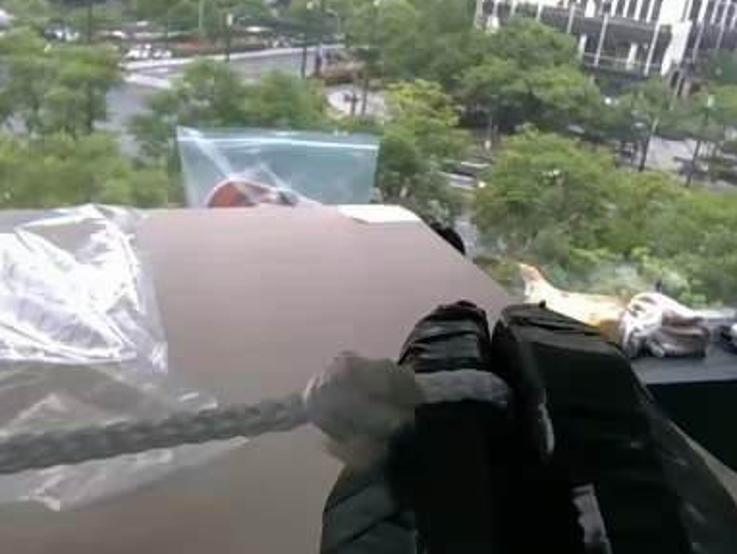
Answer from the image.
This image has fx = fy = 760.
spatial distance the surface at 604,464 to the surface at 558,477 (cm) = 0.4
the surface at 606,350 observed depth (cm) = 7.9
dist the surface at 595,375 to the surface at 606,350 (cm) = 0.7
the surface at 354,529 camera range (cm) = 6.4
estimated depth of the surface at 558,477 (cm) = 6.3
lens-to-surface at 566,475 distance (cm) = 6.2
